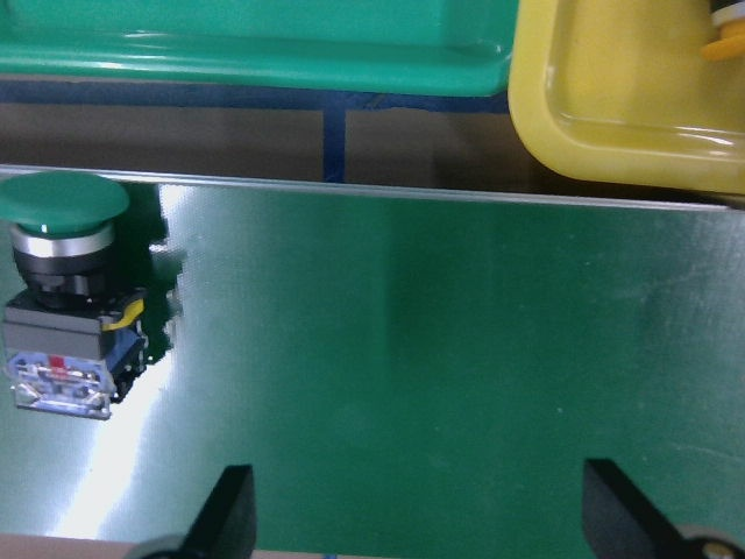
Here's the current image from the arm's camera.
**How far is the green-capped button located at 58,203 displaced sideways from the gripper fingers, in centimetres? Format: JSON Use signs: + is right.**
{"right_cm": -11.0}

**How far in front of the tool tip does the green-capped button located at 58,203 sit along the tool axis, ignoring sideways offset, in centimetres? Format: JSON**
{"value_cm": 1.5}

